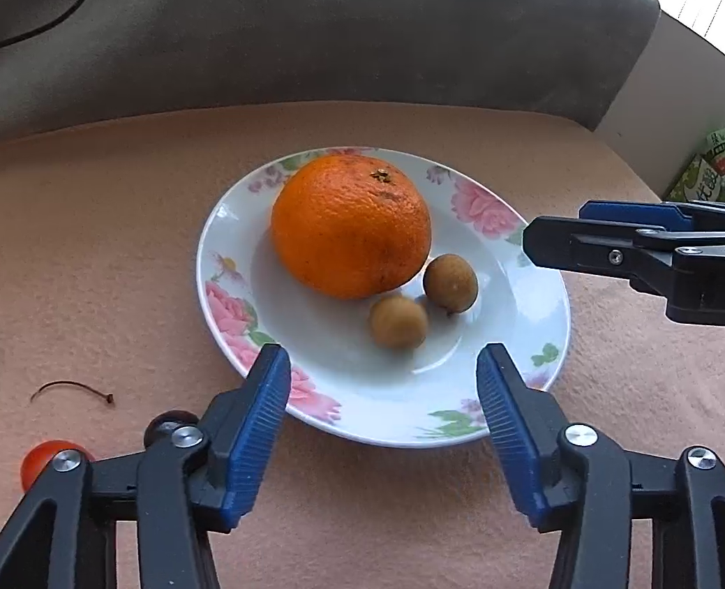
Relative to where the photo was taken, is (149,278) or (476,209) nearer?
(149,278)

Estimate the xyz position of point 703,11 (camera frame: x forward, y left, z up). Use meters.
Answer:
(1.075, -1.445, 1.147)

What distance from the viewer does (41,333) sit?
162 millimetres

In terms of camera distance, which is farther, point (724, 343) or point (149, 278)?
point (724, 343)

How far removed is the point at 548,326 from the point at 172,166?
23.4cm

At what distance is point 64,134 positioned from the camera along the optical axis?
226mm

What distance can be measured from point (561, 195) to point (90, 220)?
1.105 ft

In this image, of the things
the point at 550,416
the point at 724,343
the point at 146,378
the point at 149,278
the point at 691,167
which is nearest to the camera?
the point at 550,416

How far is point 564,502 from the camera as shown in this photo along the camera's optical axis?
0.065 m

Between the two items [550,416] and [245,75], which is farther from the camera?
[245,75]

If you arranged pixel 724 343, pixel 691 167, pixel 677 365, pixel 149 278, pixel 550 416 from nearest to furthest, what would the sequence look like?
1. pixel 550 416
2. pixel 149 278
3. pixel 677 365
4. pixel 724 343
5. pixel 691 167

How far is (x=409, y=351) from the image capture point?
19.9cm

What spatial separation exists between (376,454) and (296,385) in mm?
44

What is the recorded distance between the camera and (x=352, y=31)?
0.822ft

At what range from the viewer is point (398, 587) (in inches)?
5.22

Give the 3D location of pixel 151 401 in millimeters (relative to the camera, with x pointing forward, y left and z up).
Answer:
(160, 88, -47)

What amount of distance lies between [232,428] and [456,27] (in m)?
0.316

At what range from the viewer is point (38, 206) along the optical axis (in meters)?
0.199

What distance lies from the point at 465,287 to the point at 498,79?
0.241 metres

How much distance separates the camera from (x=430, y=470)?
0.165 m

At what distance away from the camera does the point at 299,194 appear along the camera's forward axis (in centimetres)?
18.0

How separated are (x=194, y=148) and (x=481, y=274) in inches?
7.63

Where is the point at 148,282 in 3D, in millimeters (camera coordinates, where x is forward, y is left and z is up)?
(193, 105, 3)
